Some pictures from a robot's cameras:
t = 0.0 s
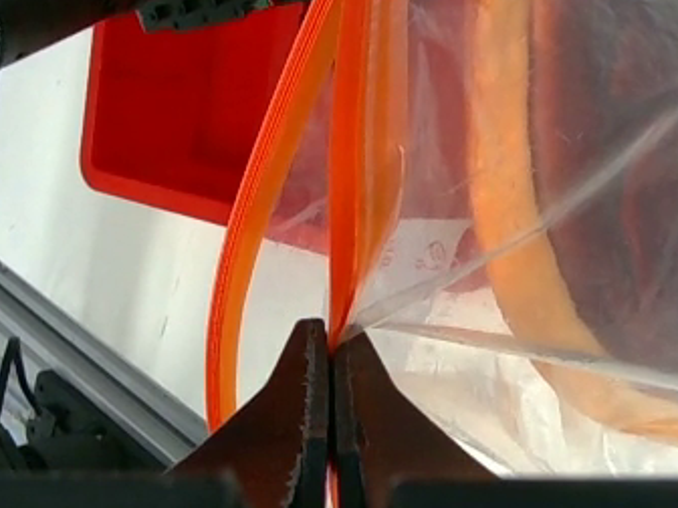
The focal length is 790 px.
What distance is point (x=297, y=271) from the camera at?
492 mm.
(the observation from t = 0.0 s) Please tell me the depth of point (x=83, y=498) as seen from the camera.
34 mm.
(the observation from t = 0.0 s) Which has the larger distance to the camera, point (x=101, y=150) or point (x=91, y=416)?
Point (x=91, y=416).
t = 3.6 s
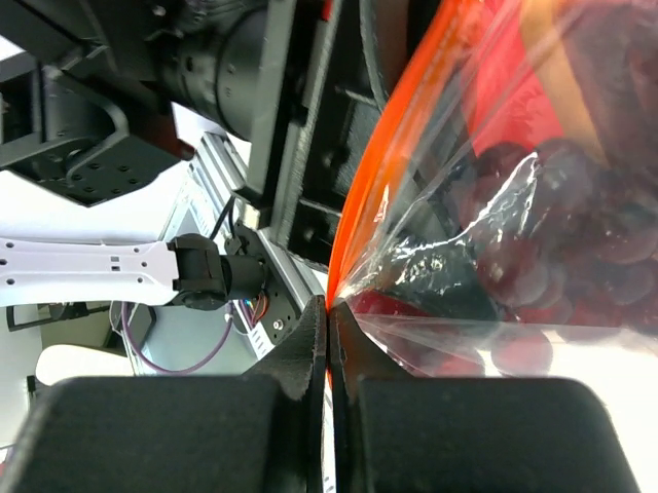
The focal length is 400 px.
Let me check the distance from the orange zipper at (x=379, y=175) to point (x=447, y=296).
56 mm.
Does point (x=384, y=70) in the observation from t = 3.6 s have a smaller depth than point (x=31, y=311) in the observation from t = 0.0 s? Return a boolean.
True
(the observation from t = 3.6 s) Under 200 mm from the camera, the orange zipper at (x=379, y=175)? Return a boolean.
True
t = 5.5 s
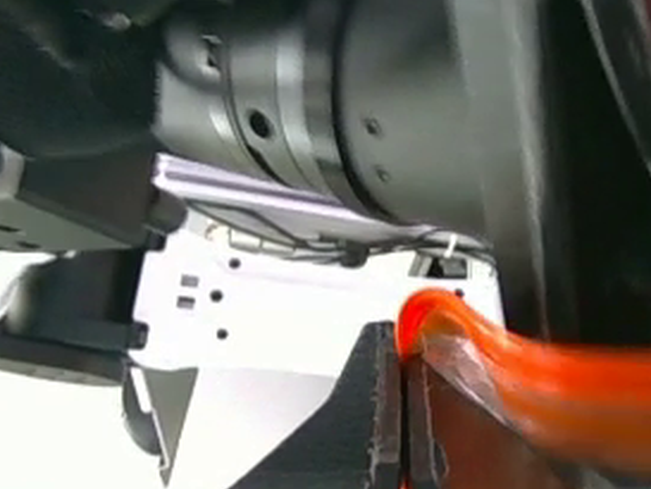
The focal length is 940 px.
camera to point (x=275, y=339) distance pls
462 mm.
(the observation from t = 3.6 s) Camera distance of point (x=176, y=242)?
465 mm.
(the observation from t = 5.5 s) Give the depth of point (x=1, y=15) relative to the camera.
143 mm.
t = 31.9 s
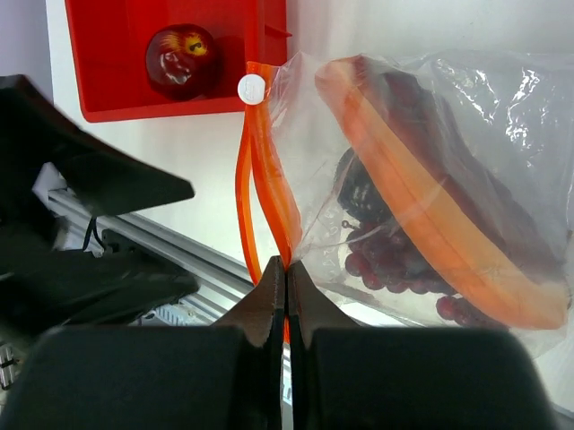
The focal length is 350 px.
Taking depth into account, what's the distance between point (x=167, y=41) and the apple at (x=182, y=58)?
21 mm.
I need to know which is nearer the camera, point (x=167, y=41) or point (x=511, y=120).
Point (x=511, y=120).
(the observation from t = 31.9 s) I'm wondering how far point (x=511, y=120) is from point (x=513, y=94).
20 mm.
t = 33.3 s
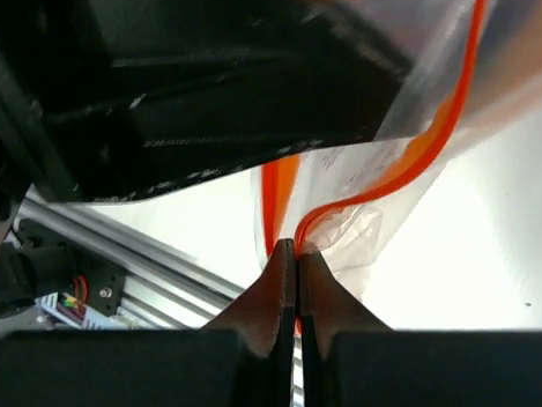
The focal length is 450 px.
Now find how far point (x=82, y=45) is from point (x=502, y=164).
354 mm.
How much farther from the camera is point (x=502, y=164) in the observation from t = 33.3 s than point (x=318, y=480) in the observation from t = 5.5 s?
277 mm.
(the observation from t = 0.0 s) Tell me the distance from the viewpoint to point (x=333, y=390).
110 mm.
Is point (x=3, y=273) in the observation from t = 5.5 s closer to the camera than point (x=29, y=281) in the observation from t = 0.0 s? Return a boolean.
True
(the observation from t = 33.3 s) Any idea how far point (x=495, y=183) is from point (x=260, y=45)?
334 mm.
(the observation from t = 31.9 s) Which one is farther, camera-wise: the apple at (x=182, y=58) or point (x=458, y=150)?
The apple at (x=182, y=58).
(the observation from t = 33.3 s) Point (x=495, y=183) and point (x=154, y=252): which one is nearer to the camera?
Point (x=495, y=183).
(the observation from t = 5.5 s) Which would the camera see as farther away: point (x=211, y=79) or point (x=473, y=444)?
Point (x=211, y=79).
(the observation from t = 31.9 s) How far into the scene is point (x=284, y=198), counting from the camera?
133 mm.
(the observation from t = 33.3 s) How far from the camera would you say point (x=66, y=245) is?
611 mm.
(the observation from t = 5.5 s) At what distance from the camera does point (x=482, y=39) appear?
102 mm.
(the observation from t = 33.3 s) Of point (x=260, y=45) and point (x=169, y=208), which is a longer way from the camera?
Point (x=169, y=208).
